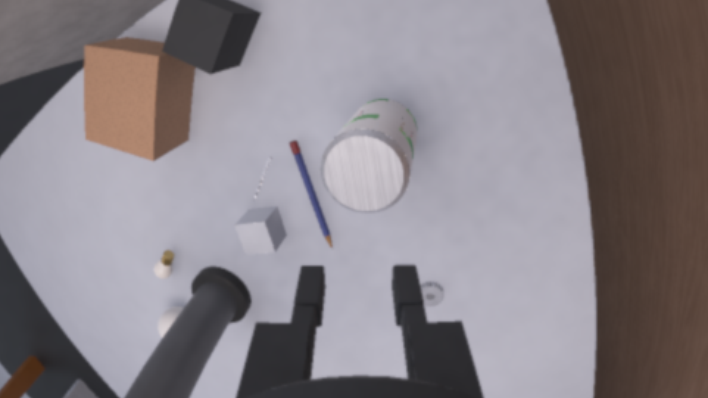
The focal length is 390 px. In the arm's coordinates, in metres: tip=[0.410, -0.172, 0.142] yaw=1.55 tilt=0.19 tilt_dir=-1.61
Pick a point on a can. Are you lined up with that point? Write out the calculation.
Can: pixel (371, 158)
Going straight down, the gripper lands at: (393, 163)
Error right in the picture ≈ -0.016 m
Error up in the picture ≈ 0.003 m
Picture right, in the arm's axes = (cos(yaw), sin(yaw)) = (cos(1.55), sin(1.55)) = (0.021, 1.000)
Picture up, in the arm's axes = (-sin(yaw), cos(yaw)) = (-1.000, 0.021)
Move = error right × picture right + error up × picture up = -0.016 × (0.021, 1.000) + 0.003 × (-1.000, 0.021) = (-0.003, -0.016) m
Goal = tip + move = (0.410, -0.172) + (-0.003, -0.016) = (0.407, -0.188) m
Distance to move = √((-0.003)² + (-0.016)²) = 0.016 m
Lined up (within 0.02 m)? 0.016 < 0.02, so yes
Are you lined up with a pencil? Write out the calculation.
Pencil: pixel (311, 190)
Going straight down, the gripper lands at: (393, 163)
Error right in the picture ≈ -0.099 m
Error up in the picture ≈ -0.078 m
Picture right, in the arm's axes = (cos(yaw), sin(yaw)) = (cos(1.55), sin(1.55)) = (0.021, 1.000)
Picture up, in the arm's axes = (-sin(yaw), cos(yaw)) = (-1.000, 0.021)
Move = error right × picture right + error up × picture up = -0.099 × (0.021, 1.000) + (-0.078) × (-1.000, 0.021) = (0.076, -0.101) m
Goal = tip + move = (0.410, -0.172) + (0.076, -0.101) = (0.486, -0.273) m
Distance to move = √(0.076² + (-0.101)²) = 0.126 m
Lined up (within 0.02 m)? 0.126 ≥ 0.02, so no
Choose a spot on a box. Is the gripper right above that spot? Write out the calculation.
Box: pixel (136, 98)
Going straight down, the gripper lands at: (393, 163)
Error right in the picture ≈ -0.261 m
Error up in the picture ≈ 0.044 m
Picture right, in the arm's axes = (cos(yaw), sin(yaw)) = (cos(1.55), sin(1.55)) = (0.021, 1.000)
Picture up, in the arm's axes = (-sin(yaw), cos(yaw)) = (-1.000, 0.021)
Move = error right × picture right + error up × picture up = -0.261 × (0.021, 1.000) + 0.044 × (-1.000, 0.021) = (-0.049, -0.260) m
Goal = tip + move = (0.410, -0.172) + (-0.049, -0.260) = (0.361, -0.432) m
Distance to move = √((-0.049)² + (-0.260)²) = 0.265 m
Lined up (within 0.02 m)? 0.265 ≥ 0.02, so no
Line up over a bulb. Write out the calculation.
Bulb: pixel (165, 266)
Going straight down, the gripper lands at: (393, 163)
Error right in the picture ≈ -0.323 m
Error up in the picture ≈ -0.201 m
Picture right, in the arm's axes = (cos(yaw), sin(yaw)) = (cos(1.55), sin(1.55)) = (0.021, 1.000)
Picture up, in the arm's axes = (-sin(yaw), cos(yaw)) = (-1.000, 0.021)
Move = error right × picture right + error up × picture up = -0.323 × (0.021, 1.000) + (-0.201) × (-1.000, 0.021) = (0.194, -0.327) m
Goal = tip + move = (0.410, -0.172) + (0.194, -0.327) = (0.604, -0.499) m
Distance to move = √(0.194² + (-0.327)²) = 0.380 m
Lined up before the move (within 0.02 m)? 0.380 ≥ 0.02, so no
